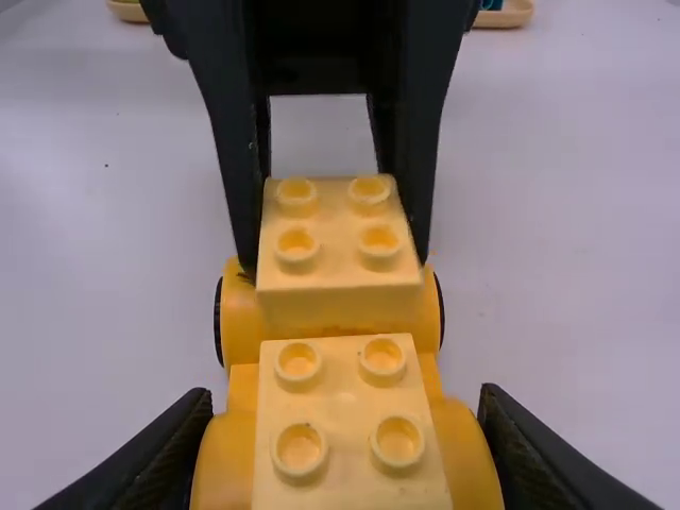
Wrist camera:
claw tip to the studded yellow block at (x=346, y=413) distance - 25 mm
